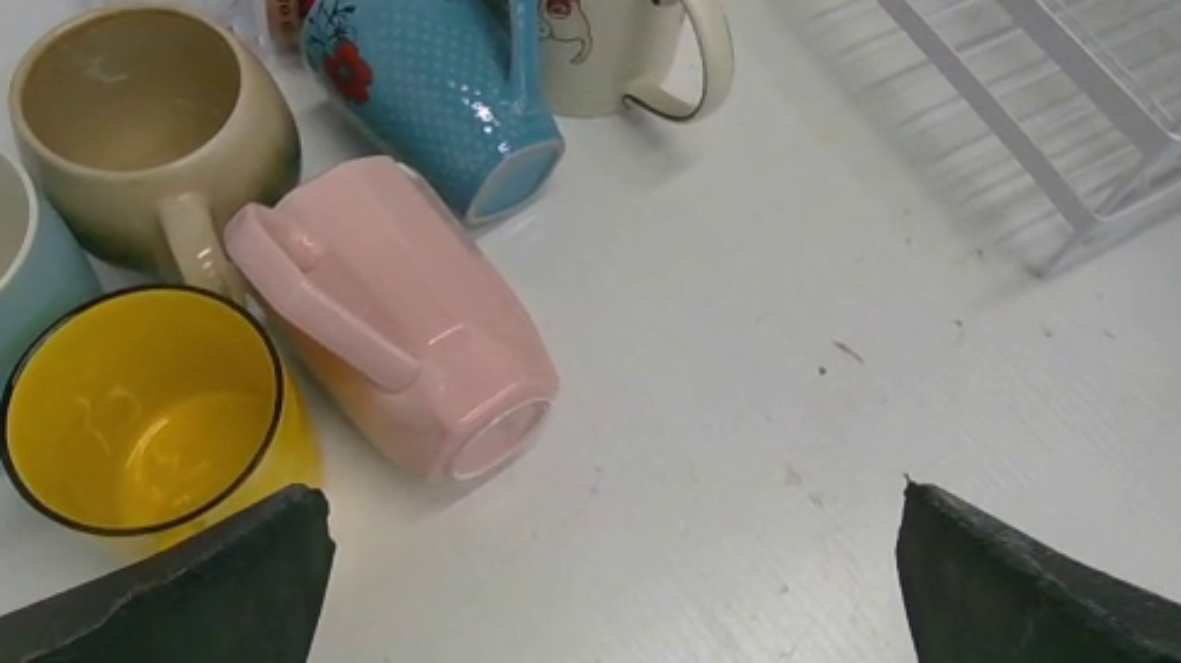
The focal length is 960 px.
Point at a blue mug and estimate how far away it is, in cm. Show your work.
Pixel: (411, 54)
Edges: (357, 127), (535, 31)
Size in pixels = sqrt((535 - 357)^2 + (127 - 31)^2) = 202 px
Physical size: about 8.7 cm
Depth = focal length * physical size / size in pixels = 960 * 8.7 / 202 = 41.3 cm
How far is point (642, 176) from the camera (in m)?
0.461
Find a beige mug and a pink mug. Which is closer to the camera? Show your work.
Beige mug: at (154, 127), depth: about 39.5 cm
Pink mug: at (402, 316), depth: about 33.2 cm
Compare the depths: 33.2 < 39.5
Closer to the camera: pink mug
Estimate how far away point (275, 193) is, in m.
0.378
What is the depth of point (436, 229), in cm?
35.4
